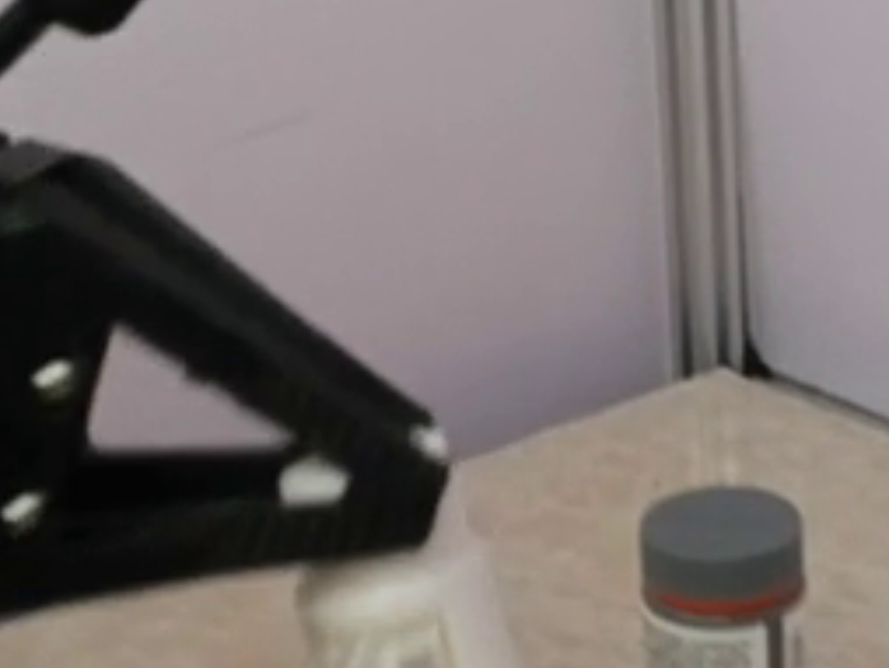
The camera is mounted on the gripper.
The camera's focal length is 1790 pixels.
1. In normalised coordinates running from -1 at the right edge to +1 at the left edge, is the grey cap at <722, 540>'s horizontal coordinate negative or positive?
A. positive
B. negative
B.
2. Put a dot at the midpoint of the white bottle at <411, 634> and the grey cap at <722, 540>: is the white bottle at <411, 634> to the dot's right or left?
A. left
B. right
A.
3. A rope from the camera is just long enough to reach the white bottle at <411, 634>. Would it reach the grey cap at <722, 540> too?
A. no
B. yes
A.
